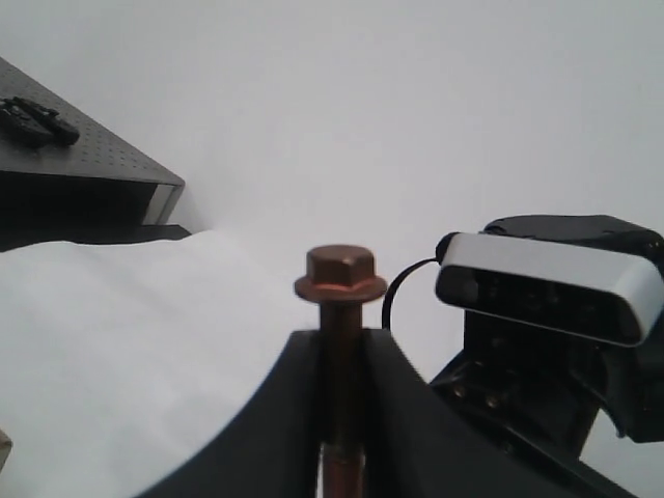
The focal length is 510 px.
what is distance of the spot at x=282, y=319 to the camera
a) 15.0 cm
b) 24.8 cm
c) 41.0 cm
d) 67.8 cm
d
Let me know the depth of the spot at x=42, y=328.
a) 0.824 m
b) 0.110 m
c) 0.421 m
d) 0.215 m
c
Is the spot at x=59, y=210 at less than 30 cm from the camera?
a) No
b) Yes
a
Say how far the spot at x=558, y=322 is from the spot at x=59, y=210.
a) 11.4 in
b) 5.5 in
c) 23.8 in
c
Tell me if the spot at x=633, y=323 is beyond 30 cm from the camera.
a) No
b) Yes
a
